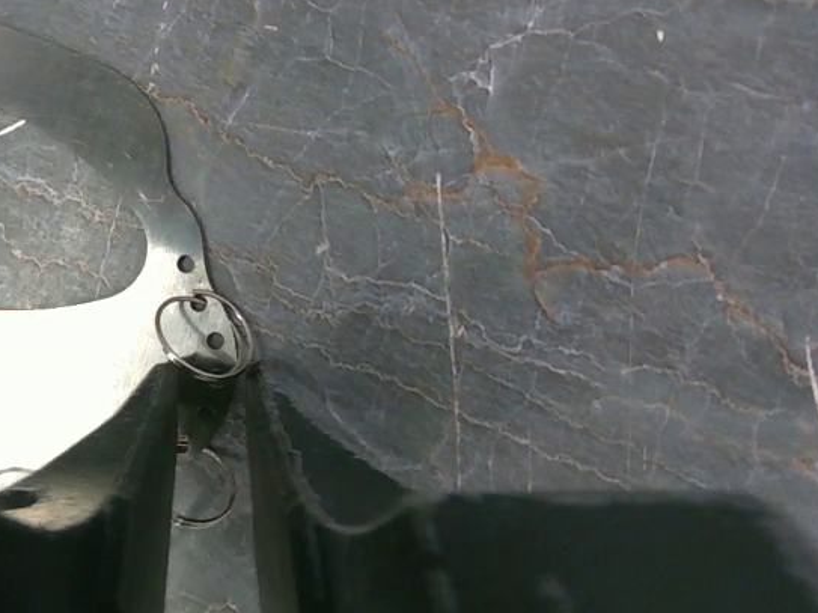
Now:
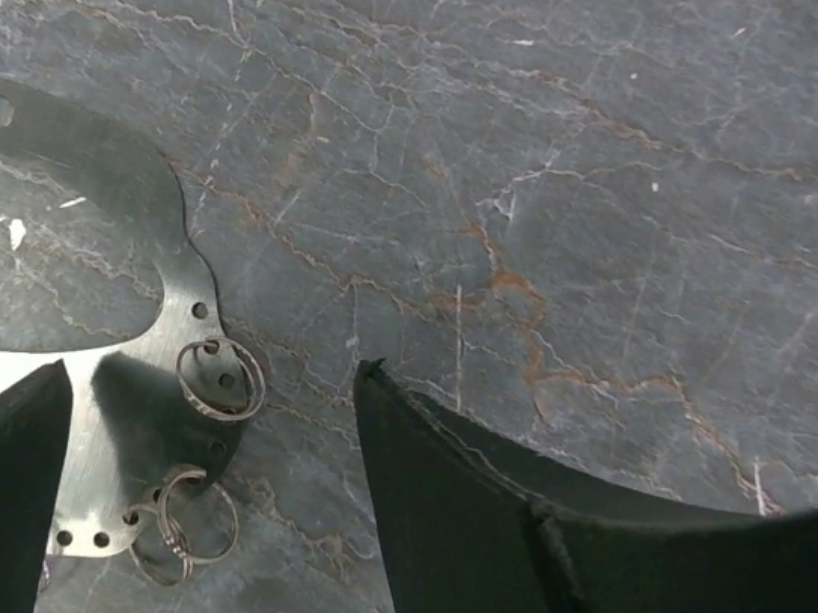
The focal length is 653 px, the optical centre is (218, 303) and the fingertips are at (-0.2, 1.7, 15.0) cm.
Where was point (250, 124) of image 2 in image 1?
[190, 20]
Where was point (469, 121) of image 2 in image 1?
out of view
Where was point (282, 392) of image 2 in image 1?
[251, 310]
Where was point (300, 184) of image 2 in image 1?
[249, 80]
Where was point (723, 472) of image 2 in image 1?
[767, 358]
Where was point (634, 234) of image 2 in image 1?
[640, 93]
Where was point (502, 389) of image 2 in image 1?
[496, 285]
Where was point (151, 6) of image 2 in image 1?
out of view
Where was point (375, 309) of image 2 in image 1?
[345, 209]
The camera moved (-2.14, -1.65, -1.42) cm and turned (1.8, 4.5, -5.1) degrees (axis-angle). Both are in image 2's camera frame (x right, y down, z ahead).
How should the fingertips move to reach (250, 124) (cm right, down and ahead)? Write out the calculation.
Same point in image 1: (190, 20)
Lens distortion: small
Without the rotation = (190, 20) rotated by (-1.8, -4.5, 5.1) degrees = (163, 39)
Disparity in x = 163 - 250 = -87 px
Pixels from centre = 163 - 218 = -55 px
Depth = (focal length · move right - pixels from centre · move ahead) / disparity = (653 · (-2.14) - (-55) · (-1.42)) / (-87) = (-1397.42 - 78.1) / (-87) = -1475.52 / (-87) = 17.0 cm
Right of the camera = (x - centre x) · depth / focal length = (250 - 218) · 17.0 / 653 = 0.8 cm
Down from the camera = (y - centre y) · depth / focal length = (124 - 303) · 17.0 / 653 = -4.7 cm
Offset = (right, down, depth) - fingertips = (0.8, -4.7, 17.0) - (-0.2, 1.7, 15.0) = (1.0, -6.4, 2.0) cm
Is that point where the fingertips would close? no
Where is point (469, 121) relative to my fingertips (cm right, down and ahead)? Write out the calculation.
Same point in image 1: out of view, so can't triangulate
Depth by eye ≈ 16.8 cm
Right of the camera = (x - centre x) · depth / focal length = (469 - 218) · 16.8 / 653 = 6.5 cm
Down from the camera = (y - centre y) · depth / focal length = (121 - 303) · 16.8 / 653 = -4.7 cm
Offset = (right, down, depth) - fingertips = (6.5, -4.7, 16.8) - (-0.2, 1.7, 15.0) = (6.7, -6.4, 1.8) cm
Is that point where the fingertips would close? no
